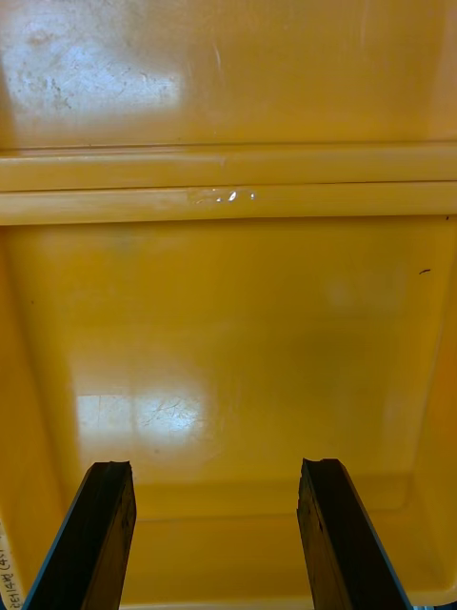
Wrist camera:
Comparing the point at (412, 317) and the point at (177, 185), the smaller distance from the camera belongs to the point at (177, 185).
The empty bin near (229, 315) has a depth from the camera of 26.2 centimeters.
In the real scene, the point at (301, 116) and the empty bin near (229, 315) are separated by 13.3 centimeters, point to point.
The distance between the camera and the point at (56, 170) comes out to 16.9 centimeters.
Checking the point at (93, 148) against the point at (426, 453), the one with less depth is the point at (93, 148).
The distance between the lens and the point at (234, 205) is 17.5 centimeters.
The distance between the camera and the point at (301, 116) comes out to 22.1 centimeters.
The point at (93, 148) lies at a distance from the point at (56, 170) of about 6.3 centimeters.
